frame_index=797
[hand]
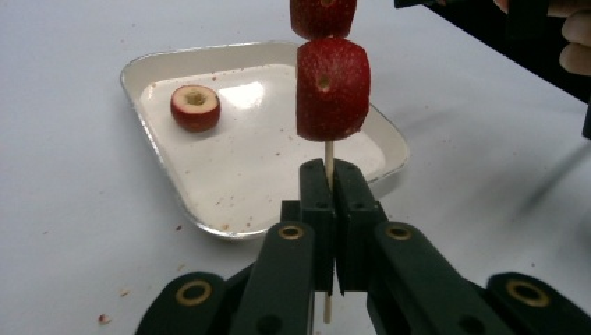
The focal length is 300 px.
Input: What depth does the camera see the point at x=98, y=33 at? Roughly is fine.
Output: Roughly 23 cm
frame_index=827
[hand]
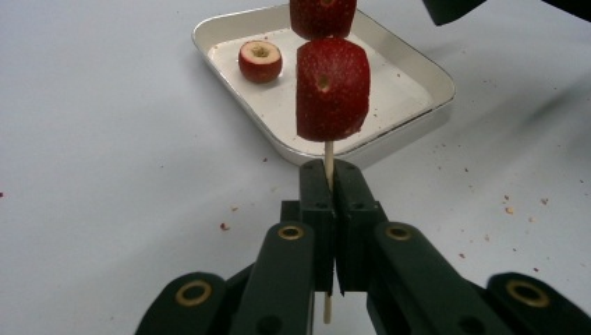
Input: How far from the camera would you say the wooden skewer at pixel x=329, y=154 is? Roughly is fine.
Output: Roughly 9 cm
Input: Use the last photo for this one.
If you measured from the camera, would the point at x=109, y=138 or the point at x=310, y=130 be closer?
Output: The point at x=310, y=130
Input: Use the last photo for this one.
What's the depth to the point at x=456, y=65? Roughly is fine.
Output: Roughly 27 cm
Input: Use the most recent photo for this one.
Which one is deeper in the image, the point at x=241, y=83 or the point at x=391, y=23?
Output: The point at x=391, y=23
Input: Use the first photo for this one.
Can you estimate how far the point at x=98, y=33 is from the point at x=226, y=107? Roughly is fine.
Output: Roughly 12 cm
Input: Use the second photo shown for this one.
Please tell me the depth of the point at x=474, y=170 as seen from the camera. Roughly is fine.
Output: Roughly 19 cm
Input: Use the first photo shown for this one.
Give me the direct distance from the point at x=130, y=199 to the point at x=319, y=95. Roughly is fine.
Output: Roughly 12 cm
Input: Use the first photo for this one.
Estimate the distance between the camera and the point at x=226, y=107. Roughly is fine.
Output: Roughly 21 cm
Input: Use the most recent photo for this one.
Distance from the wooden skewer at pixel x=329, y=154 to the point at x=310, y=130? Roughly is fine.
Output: Roughly 1 cm
